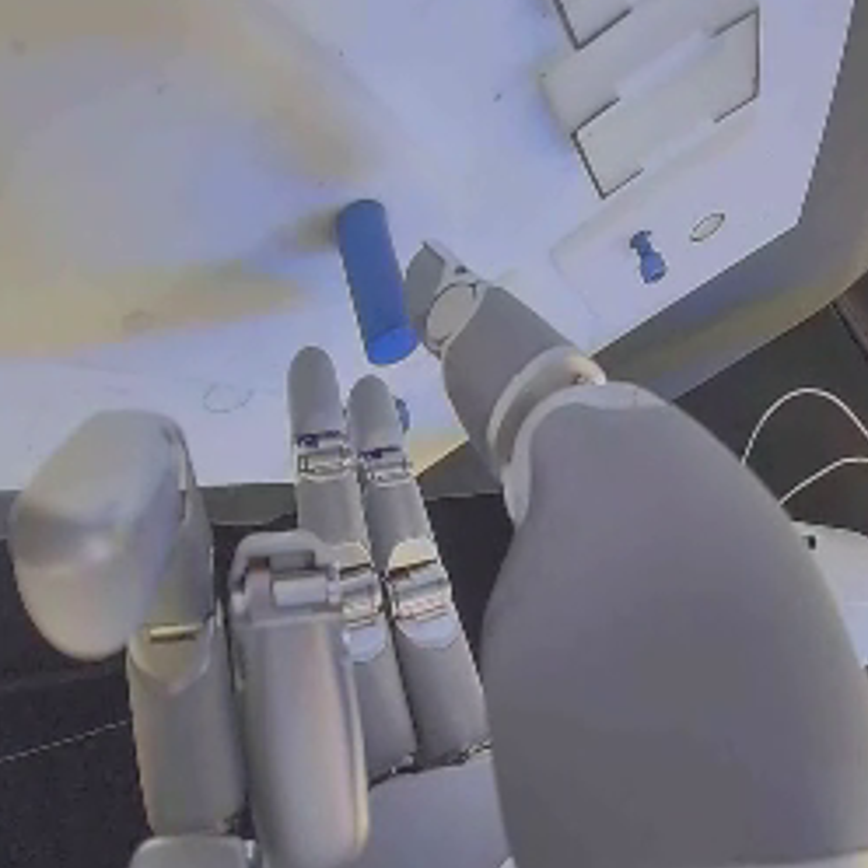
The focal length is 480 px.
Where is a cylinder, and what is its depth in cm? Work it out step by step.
Position in the image: (362, 229)
Opposite edges: (356, 205), (395, 361)
Span in the image = sqrt((395 - 356)^2 + (361 - 205)^2) = 161 px
Actual span ≈ 4.3 cm
Distance from the camera = focal length * actual span / span in the image = 480 * 4.3 / 161 = 12.8 cm
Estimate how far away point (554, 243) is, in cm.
20.9
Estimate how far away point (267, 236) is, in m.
0.135
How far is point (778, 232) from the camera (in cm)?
30.7
